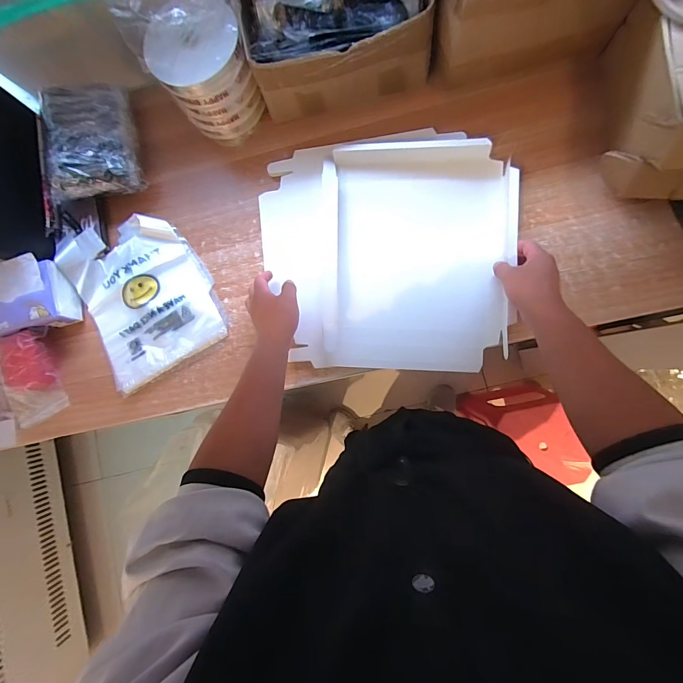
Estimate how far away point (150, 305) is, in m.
0.570
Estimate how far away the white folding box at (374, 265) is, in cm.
52.5
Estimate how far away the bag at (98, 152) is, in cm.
58.8
